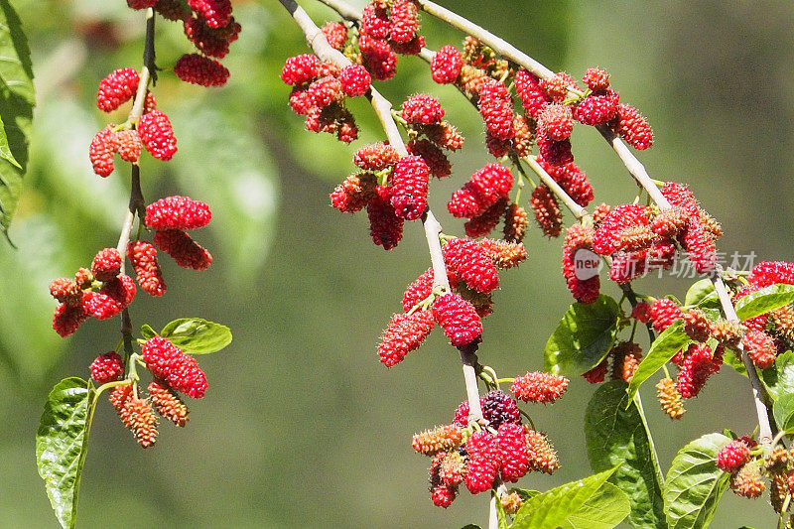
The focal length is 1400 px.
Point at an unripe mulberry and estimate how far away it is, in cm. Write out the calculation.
Location: (177, 213)
Edge pixels: (144, 216), (211, 213)
Span in pixels = sqrt((211 - 144)^2 + (216 - 213)^2) = 67 px
Actual span: about 2.3 cm
Distance = focal length * actual span / span in pixels = 1400 * 2.3 / 67 = 48.1 cm
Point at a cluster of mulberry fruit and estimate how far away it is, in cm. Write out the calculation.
Location: (489, 443)
Edge pixels: (430, 486), (567, 383)
Span in pixels = sqrt((567 - 430)^2 + (486 - 383)^2) = 171 px
Actual span: about 5.1 cm
Distance = focal length * actual span / span in pixels = 1400 * 5.1 / 171 = 41.8 cm
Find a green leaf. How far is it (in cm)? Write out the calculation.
Location: (66, 445)
Edge pixels: (60, 522), (69, 379)
Span in pixels = sqrt((69 - 60)^2 + (522 - 379)^2) = 143 px
Actual span: about 4.6 cm
Distance = focal length * actual span / span in pixels = 1400 * 4.6 / 143 = 45.0 cm
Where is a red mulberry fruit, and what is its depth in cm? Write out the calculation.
Location: (174, 367)
Edge pixels: (146, 342), (204, 392)
Span in pixels = sqrt((204 - 146)^2 + (392 - 342)^2) = 77 px
Actual span: about 2.5 cm
Distance = focal length * actual span / span in pixels = 1400 * 2.5 / 77 = 45.5 cm
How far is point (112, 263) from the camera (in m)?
0.450
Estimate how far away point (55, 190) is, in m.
0.610
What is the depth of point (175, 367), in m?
0.459
